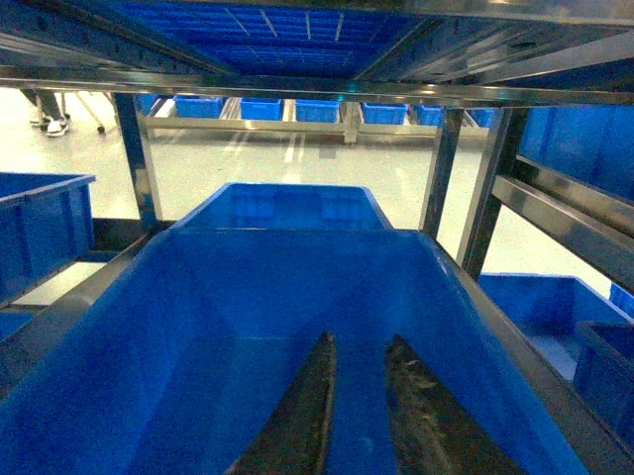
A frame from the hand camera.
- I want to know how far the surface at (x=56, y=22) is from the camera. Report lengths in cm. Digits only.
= 22.1
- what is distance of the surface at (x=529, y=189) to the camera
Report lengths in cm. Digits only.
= 73.7
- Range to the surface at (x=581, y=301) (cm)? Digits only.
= 112.4
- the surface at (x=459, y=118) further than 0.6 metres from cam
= Yes.
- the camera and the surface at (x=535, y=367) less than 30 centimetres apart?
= No.
